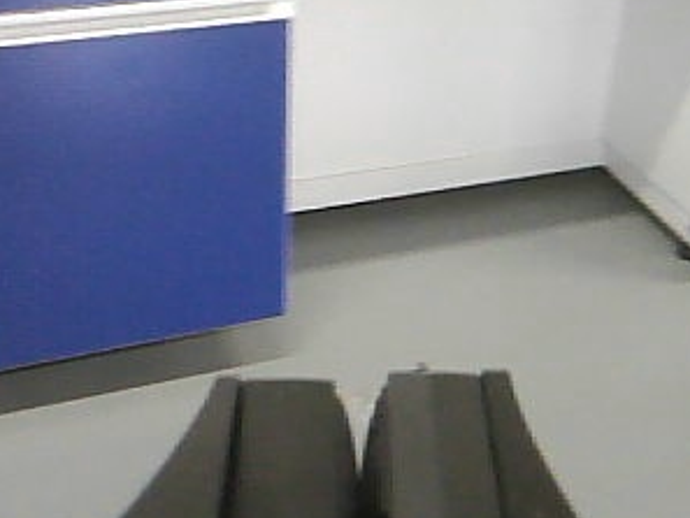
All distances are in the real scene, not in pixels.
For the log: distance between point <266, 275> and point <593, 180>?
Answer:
Straight-line distance, point <266, 275> to point <593, 180>: 2.6ft.
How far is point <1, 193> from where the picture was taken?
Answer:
In camera coordinates, point <1, 193> has a depth of 4.3ft.
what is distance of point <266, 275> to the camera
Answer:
From the lens, point <266, 275> is about 4.9ft away.
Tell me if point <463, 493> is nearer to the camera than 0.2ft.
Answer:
No.
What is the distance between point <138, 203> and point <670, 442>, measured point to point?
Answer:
The actual distance between point <138, 203> and point <670, 442> is close to 2.4ft.
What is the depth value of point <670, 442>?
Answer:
The distance between the lens and point <670, 442> is 4.8ft.
